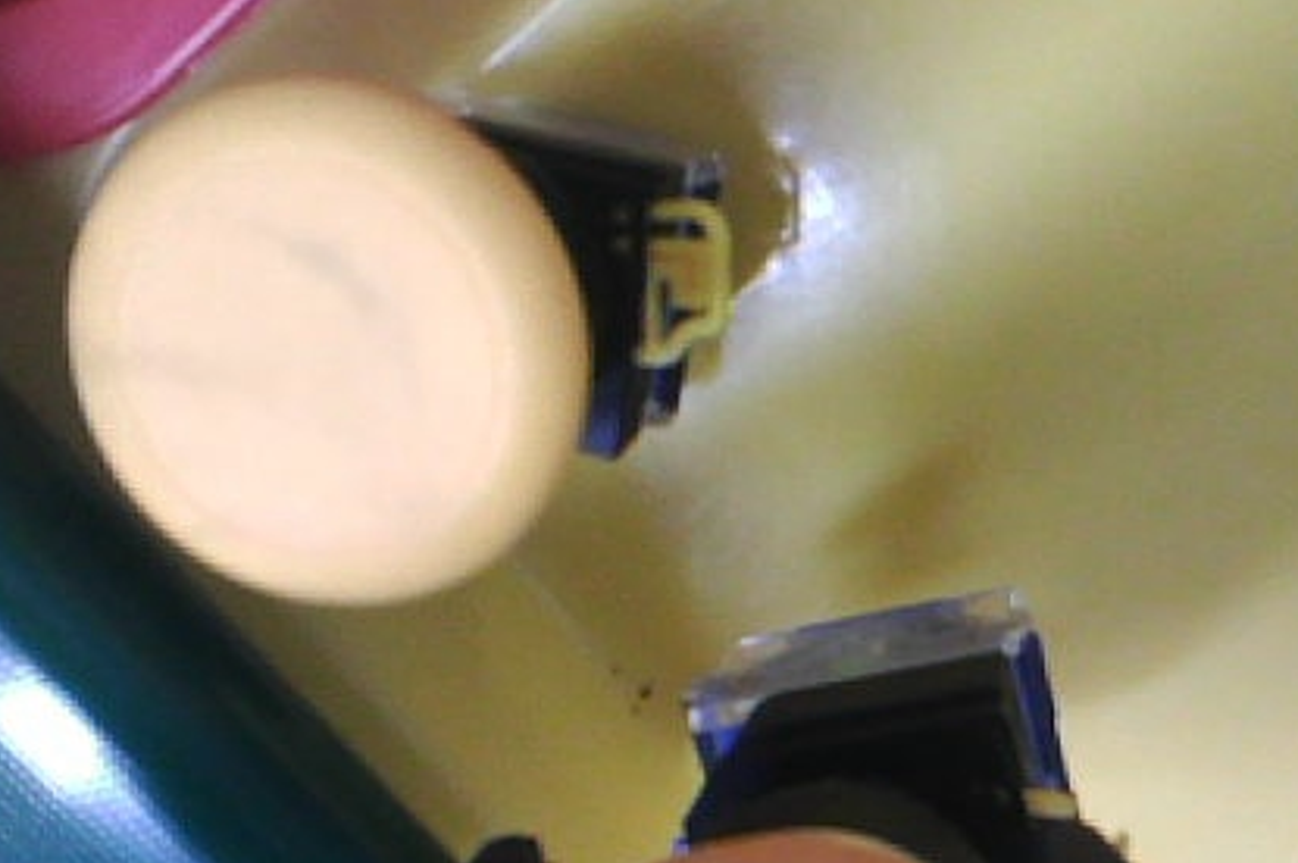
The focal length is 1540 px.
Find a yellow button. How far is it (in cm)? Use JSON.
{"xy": [329, 336], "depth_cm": 11.3}
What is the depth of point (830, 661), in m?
0.141
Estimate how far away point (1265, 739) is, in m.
0.194
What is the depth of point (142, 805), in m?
0.135
